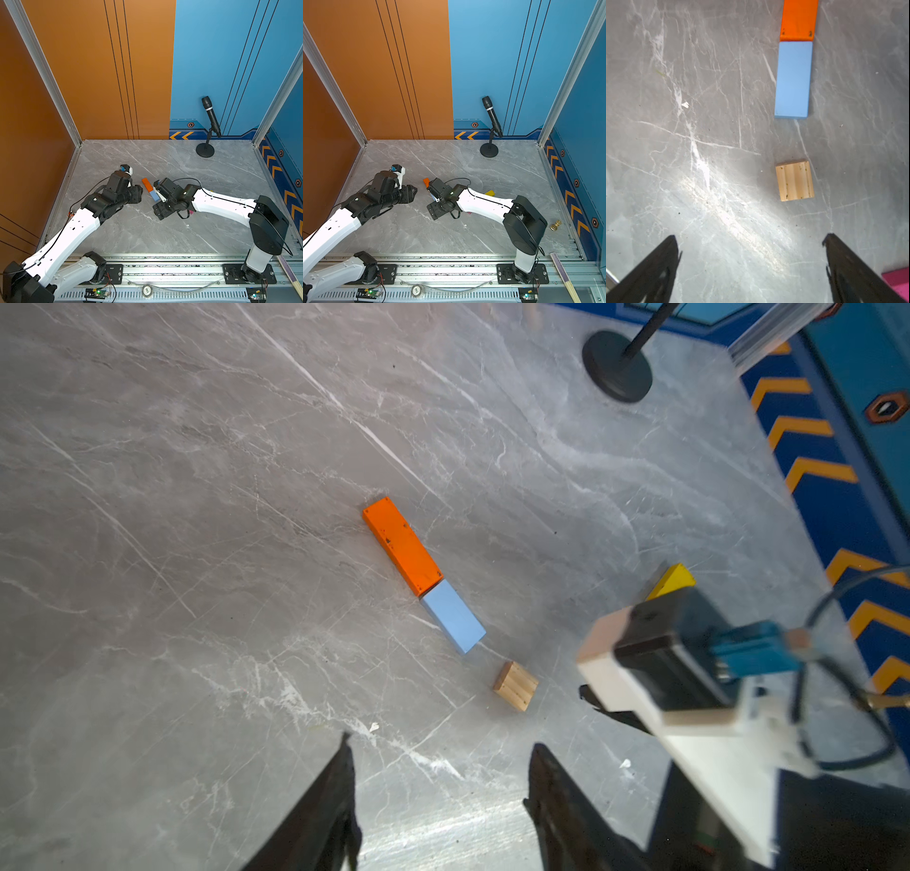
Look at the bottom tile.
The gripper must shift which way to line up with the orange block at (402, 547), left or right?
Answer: Left, as far as I can tell.
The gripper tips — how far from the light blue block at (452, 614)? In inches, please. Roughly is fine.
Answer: The light blue block at (452, 614) is 8 inches away.
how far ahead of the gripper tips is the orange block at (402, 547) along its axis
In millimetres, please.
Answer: Approx. 210 millimetres.
